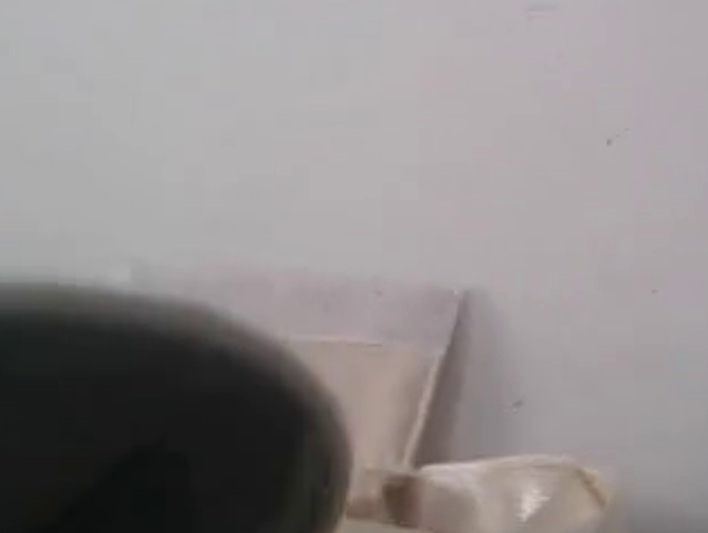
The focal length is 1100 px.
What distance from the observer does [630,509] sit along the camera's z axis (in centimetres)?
28.6

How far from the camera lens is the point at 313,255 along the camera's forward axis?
1.145ft

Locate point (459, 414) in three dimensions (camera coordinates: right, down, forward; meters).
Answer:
(0.030, 0.042, 0.312)

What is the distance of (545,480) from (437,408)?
0.038 meters

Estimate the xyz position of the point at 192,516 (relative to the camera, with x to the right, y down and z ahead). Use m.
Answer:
(-0.014, 0.022, 0.102)

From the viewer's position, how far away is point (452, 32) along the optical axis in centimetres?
38.0

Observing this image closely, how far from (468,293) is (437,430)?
43 millimetres

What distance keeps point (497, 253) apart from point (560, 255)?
19mm

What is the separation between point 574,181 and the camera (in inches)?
13.35

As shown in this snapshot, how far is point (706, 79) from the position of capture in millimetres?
344

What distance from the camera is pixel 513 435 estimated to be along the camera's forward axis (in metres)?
0.305

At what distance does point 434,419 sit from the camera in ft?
1.027

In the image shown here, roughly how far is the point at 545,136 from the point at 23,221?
0.577ft

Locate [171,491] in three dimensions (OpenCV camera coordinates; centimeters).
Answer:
(-1.7, 2.1, 10.5)

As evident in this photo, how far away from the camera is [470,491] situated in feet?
0.964

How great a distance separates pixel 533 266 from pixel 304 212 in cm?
7.7

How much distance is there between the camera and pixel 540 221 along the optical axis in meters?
0.335

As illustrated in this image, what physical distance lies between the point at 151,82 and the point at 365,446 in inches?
6.48

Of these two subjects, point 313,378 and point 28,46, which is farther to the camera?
point 28,46
